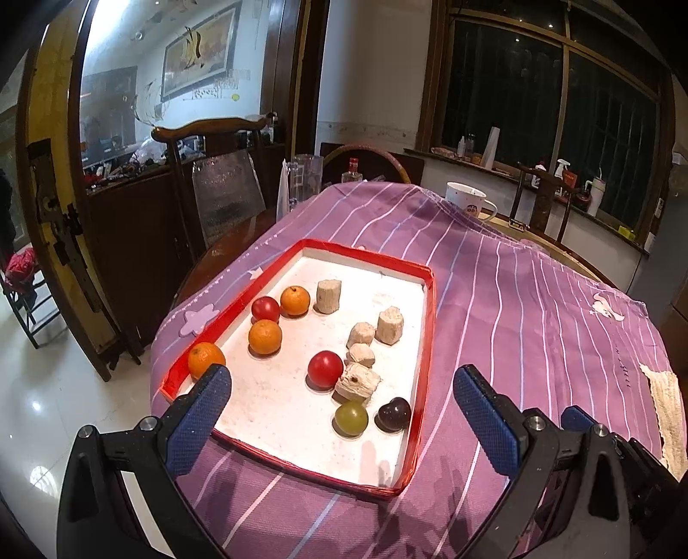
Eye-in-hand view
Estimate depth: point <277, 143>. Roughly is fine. about 1410 mm
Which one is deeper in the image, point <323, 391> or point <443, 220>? point <443, 220>
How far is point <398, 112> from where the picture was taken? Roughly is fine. about 1474 mm
